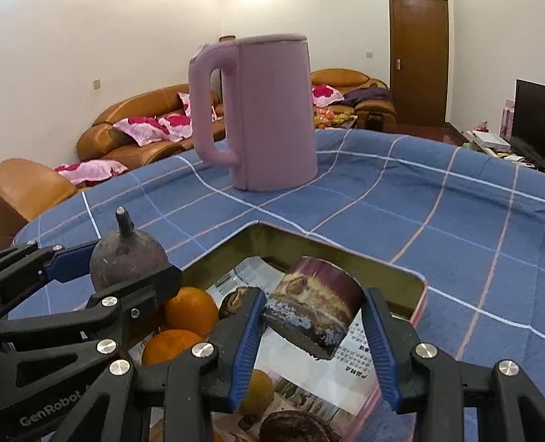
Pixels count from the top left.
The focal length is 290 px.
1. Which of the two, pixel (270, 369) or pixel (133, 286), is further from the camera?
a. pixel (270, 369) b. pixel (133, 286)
a. pixel (270, 369)
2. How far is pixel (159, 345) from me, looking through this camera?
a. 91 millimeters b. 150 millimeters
b. 150 millimeters
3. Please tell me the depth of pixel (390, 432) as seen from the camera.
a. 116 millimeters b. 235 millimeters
a. 116 millimeters
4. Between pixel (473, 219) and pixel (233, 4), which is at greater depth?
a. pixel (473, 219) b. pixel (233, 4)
b. pixel (233, 4)
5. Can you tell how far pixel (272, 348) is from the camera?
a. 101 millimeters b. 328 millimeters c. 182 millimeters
c. 182 millimeters
